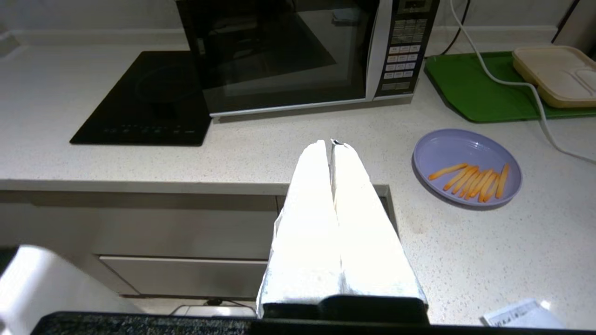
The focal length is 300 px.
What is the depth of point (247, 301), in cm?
119.1
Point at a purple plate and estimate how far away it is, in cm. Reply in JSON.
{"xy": [450, 147], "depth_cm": 63.3}
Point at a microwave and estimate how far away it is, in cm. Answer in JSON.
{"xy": [288, 54], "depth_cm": 60.1}
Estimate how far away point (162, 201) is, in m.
0.674
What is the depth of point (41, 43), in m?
1.004
